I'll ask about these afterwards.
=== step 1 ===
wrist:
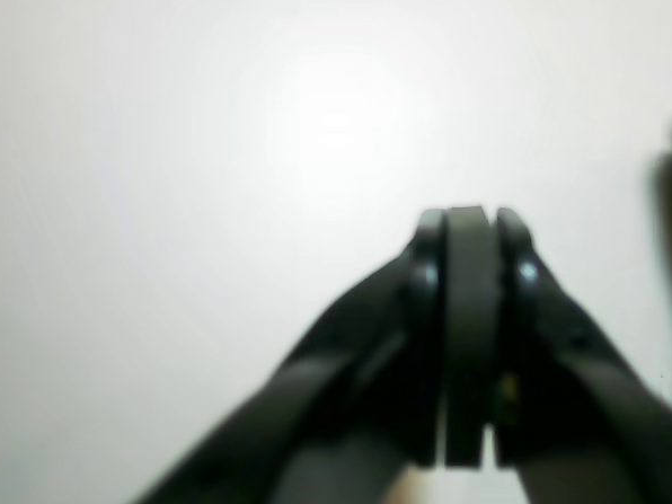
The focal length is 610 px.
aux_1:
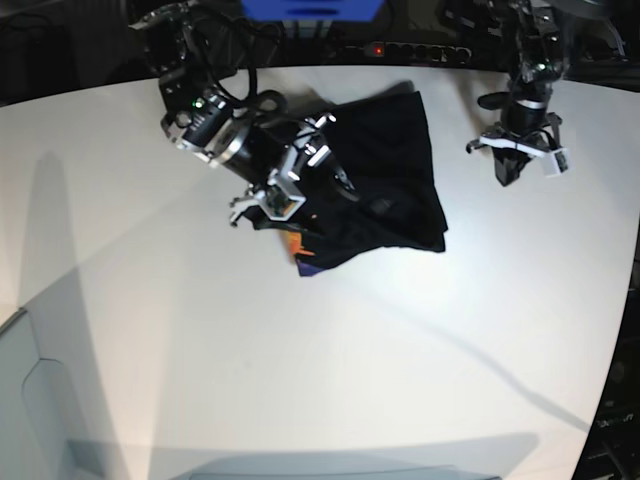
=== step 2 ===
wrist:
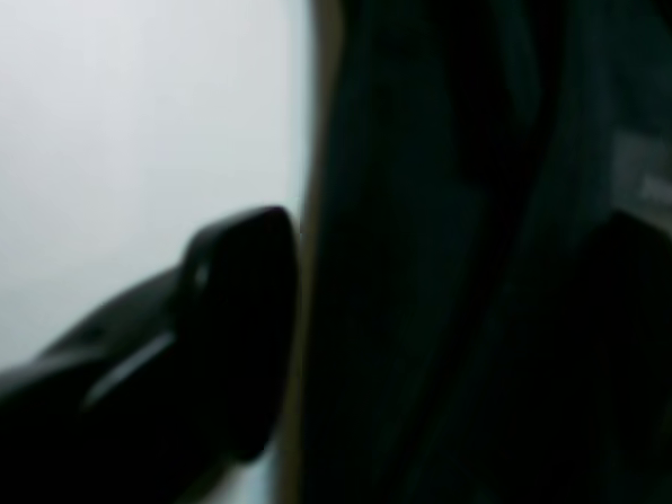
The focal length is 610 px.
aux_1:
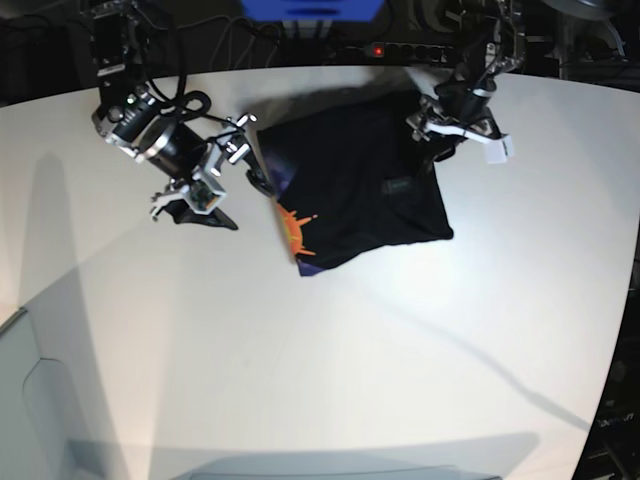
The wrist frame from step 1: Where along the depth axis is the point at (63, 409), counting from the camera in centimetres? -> Roughly 16.2 cm.
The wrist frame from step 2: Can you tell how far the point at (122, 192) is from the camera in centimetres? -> I'd say 11.4 cm.
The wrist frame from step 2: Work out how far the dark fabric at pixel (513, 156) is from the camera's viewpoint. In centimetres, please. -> It's 11.1 cm away.
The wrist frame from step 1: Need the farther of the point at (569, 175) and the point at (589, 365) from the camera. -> The point at (569, 175) is further.
